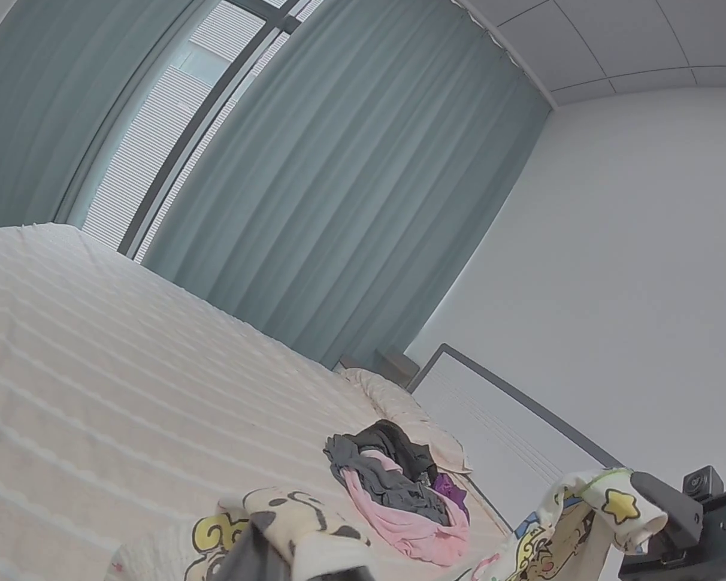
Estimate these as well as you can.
From where the picture was taken, the spot at (75,511) is about 0.177 metres away.
The camera sees the spot at (572,439) at a depth of 0.996 metres.
Weighing the spot at (410,520) against the spot at (102,237) for camera distance, the nearer is the spot at (410,520).
From the camera's viewpoint, the closer of the spot at (363,427) and the spot at (415,333) is the spot at (363,427).
The spot at (162,259) has a depth from the camera of 1.426 metres.
The spot at (363,427) and the spot at (410,520) sit about 0.493 metres from each other.
